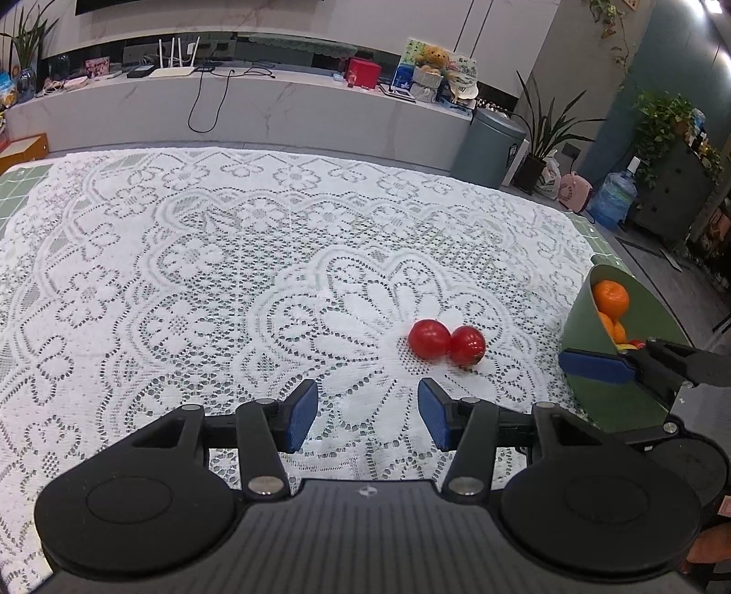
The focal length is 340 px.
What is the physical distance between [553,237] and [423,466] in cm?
45.3

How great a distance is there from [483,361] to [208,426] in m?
0.236

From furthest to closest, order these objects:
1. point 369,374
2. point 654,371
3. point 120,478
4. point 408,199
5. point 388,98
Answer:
1. point 388,98
2. point 408,199
3. point 369,374
4. point 654,371
5. point 120,478

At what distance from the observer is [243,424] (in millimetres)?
87

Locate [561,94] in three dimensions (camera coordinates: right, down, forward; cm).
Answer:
(118.7, -129.9, 154.3)

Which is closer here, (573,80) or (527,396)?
(527,396)

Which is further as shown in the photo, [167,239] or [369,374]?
[167,239]

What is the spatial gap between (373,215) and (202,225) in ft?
0.615

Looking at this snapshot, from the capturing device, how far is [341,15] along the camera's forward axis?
114.3 centimetres

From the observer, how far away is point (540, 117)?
1.525m

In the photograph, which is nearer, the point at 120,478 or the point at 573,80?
the point at 120,478

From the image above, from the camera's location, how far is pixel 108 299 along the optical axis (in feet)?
0.700

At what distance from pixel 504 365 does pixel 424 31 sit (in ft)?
5.599

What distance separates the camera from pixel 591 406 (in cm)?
23.9

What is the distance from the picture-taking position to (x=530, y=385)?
0.881 feet

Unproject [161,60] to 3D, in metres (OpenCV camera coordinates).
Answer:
(-0.940, -1.115, 1.031)

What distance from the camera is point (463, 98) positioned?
1456 millimetres

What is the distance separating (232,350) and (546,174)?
210.7 centimetres

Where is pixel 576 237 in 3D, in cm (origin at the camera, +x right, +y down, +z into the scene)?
(38.2, -12.5, 53.2)

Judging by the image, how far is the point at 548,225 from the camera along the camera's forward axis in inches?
20.41

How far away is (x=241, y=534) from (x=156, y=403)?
0.175 metres

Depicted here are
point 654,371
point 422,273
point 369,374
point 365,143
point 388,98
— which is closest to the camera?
point 654,371

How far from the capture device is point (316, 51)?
1309 millimetres
